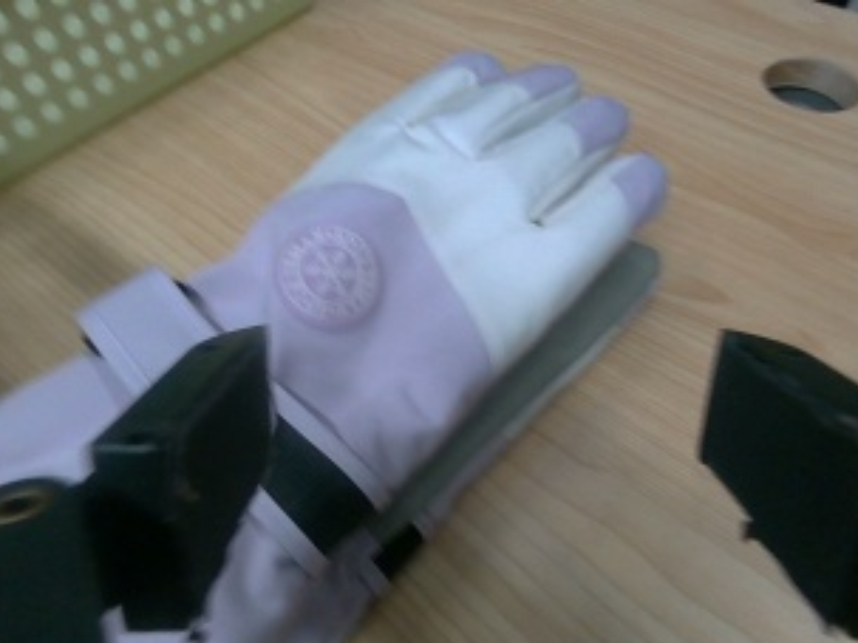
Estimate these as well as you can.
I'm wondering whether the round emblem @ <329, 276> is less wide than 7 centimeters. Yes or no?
yes
